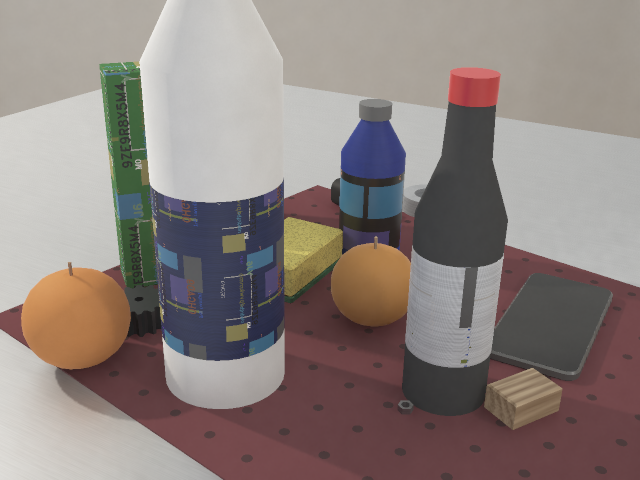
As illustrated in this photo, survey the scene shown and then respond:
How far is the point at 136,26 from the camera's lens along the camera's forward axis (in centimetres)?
285.8

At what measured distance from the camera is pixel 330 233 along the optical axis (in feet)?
2.361

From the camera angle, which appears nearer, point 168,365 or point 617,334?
point 168,365

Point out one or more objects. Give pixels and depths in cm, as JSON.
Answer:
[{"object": "bottle", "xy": [457, 257], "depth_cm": 48.0}, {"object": "phone", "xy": [551, 326], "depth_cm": 62.5}]

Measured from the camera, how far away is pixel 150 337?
0.616 m

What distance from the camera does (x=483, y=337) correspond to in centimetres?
51.1

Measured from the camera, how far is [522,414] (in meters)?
0.515

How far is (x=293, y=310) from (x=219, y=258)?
18.5 cm

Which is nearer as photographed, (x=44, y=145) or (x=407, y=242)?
(x=407, y=242)

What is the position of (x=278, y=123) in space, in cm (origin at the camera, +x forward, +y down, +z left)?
(47.8, -7.3, 2.6)

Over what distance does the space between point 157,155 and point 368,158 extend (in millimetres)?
262

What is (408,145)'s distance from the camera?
1087 mm

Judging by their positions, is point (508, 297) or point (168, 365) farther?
point (508, 297)

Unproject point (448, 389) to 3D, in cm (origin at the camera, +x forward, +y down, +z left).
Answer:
(52.1, 10.2, -8.7)

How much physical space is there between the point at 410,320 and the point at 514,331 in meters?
0.135

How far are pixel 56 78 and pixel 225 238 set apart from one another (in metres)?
2.700

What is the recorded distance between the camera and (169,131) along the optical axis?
0.456 m

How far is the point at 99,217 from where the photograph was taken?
837 mm
